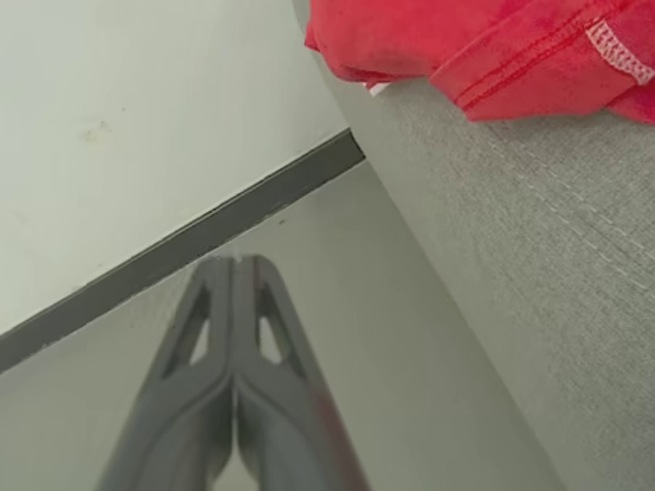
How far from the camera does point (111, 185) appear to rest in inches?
28.23

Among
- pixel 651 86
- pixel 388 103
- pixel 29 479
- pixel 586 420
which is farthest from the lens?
pixel 29 479

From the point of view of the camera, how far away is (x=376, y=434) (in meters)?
0.574

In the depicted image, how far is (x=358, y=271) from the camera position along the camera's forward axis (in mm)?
688

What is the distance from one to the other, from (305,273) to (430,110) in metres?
0.421

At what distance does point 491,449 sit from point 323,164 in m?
0.368

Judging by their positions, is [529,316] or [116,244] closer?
[529,316]

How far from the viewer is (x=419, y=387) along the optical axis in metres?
0.583

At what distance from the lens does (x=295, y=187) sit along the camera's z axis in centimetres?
77.8

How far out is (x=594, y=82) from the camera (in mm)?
212

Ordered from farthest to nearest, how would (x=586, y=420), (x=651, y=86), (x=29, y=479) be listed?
(x=29, y=479) → (x=586, y=420) → (x=651, y=86)

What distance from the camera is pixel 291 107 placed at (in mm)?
716

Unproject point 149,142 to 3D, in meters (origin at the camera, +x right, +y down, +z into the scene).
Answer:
(-0.184, -0.107, 0.696)

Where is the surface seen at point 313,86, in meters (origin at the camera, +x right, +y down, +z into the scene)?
(-0.015, -0.162, 0.704)

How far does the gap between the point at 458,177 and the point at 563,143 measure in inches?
2.32

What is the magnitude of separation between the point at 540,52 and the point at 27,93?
54.5cm

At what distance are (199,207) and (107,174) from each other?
0.111 m

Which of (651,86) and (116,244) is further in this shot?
(116,244)

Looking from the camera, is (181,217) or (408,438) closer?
(408,438)

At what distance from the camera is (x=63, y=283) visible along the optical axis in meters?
0.784

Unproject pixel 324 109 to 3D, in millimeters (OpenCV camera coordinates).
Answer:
(-3, -143, 724)

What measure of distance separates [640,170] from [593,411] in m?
0.084

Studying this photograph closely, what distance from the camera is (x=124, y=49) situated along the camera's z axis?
625 mm
